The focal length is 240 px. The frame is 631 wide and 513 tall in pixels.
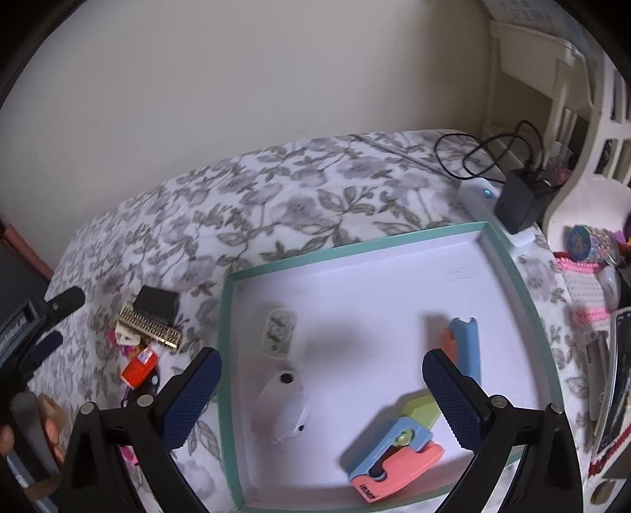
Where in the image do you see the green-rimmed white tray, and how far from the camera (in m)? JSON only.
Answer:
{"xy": [355, 246], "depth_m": 0.231}

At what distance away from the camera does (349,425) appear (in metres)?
0.171

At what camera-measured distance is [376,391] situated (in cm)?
18.2

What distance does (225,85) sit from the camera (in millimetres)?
329

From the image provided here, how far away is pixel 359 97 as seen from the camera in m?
0.367

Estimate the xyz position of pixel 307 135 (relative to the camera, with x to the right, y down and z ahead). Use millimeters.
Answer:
(-25, -288, 430)

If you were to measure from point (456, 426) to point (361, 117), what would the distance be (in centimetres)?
50.3

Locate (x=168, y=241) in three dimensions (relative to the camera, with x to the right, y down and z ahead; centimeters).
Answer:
(-24.4, -5.9, 33.2)

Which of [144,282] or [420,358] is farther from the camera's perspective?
[144,282]

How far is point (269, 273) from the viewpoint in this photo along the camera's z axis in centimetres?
24.4

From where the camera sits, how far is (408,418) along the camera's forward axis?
0.150 metres

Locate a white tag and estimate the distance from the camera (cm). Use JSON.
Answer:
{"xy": [278, 334], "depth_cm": 18.0}

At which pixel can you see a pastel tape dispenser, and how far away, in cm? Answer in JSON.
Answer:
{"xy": [394, 453], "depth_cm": 13.7}

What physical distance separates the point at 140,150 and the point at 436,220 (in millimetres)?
641

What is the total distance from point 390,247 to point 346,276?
0.174 feet

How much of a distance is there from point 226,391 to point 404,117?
54.2cm

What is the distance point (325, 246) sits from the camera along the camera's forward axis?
0.892 feet

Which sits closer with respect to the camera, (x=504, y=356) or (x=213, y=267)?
(x=504, y=356)

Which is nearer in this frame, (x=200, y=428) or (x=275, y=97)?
(x=200, y=428)

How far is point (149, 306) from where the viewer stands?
0.223m

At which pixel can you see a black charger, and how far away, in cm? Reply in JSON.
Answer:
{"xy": [517, 201], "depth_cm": 17.7}
